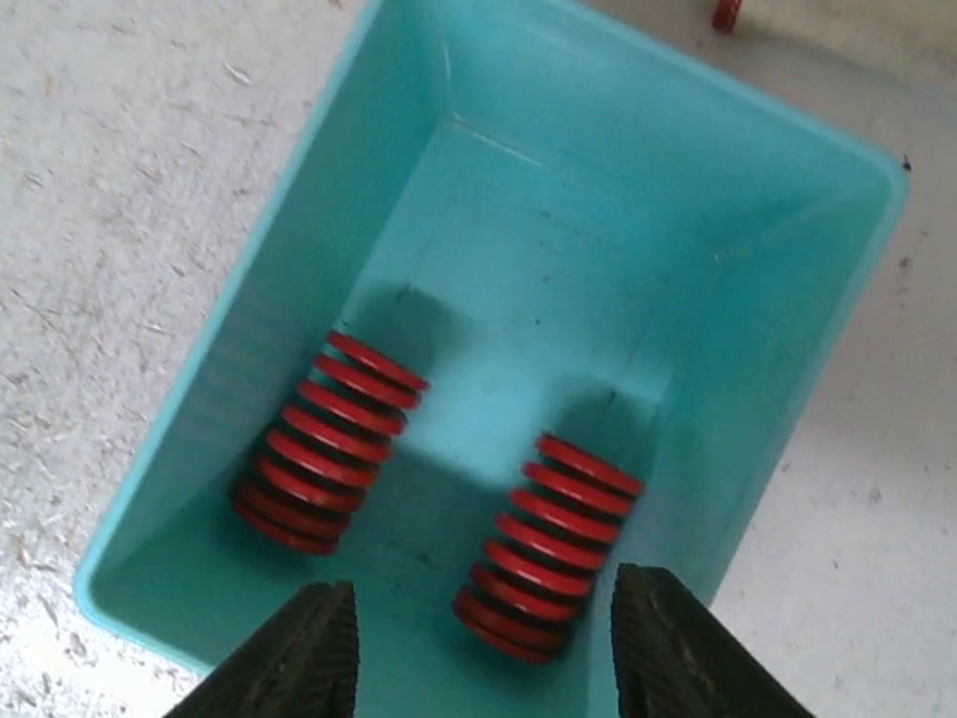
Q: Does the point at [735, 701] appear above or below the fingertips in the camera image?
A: below
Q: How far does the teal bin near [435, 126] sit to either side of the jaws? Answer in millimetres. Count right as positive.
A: -12
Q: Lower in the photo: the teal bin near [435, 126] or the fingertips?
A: the fingertips
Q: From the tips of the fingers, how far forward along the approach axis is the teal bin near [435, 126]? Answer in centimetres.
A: 13.7
